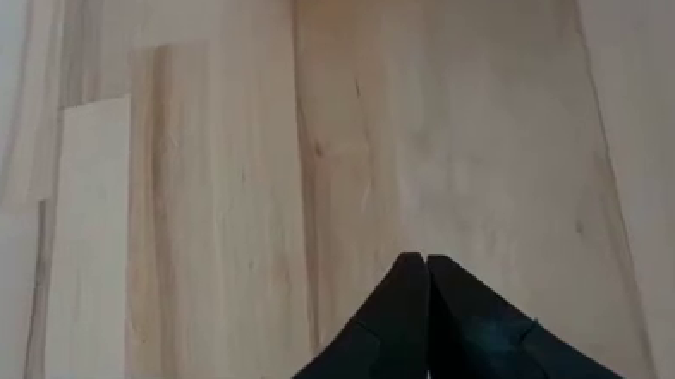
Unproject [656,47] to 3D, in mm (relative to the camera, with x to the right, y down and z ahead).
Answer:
(142, -63, 235)

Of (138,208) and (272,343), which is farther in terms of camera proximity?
(138,208)

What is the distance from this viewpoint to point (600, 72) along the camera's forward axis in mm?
239

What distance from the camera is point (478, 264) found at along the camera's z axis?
23.4 centimetres

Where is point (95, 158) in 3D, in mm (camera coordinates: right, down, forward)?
(-127, -16, 303)

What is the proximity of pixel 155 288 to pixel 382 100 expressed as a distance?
0.142m

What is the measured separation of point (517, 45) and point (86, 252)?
0.235 metres

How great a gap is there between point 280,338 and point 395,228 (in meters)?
0.071

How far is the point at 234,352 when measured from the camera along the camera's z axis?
255 millimetres

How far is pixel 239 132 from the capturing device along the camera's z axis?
0.927 ft

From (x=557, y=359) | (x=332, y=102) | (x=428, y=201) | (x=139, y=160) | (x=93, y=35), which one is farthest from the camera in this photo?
(x=93, y=35)

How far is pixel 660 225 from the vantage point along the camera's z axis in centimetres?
21.7

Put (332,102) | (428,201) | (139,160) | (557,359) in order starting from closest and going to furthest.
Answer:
(557,359) < (428,201) < (332,102) < (139,160)

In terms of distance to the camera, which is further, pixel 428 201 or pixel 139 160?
pixel 139 160

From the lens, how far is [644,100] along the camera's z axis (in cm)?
23.1

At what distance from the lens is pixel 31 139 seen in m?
0.317

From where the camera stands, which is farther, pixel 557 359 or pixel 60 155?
pixel 60 155

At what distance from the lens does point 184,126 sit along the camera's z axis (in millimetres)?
292

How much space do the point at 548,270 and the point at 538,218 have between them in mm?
22

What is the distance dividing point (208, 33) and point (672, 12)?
0.228 metres

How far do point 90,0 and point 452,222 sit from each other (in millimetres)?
246

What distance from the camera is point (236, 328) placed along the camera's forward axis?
258mm

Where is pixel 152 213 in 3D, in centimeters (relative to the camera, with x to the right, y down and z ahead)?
(-9.2, 1.2, 28.5)
